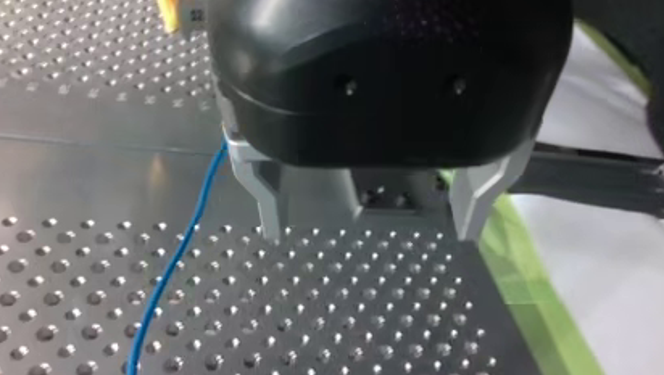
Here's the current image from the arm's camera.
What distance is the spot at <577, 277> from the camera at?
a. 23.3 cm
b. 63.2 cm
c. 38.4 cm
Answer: c. 38.4 cm
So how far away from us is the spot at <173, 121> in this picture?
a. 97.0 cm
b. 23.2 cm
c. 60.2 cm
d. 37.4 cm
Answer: d. 37.4 cm
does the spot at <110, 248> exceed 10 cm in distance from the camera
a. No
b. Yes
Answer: b. Yes
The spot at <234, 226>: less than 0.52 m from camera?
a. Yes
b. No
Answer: a. Yes
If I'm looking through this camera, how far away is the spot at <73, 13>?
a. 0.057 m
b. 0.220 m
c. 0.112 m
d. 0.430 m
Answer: d. 0.430 m
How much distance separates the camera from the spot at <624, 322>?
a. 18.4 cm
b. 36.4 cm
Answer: b. 36.4 cm
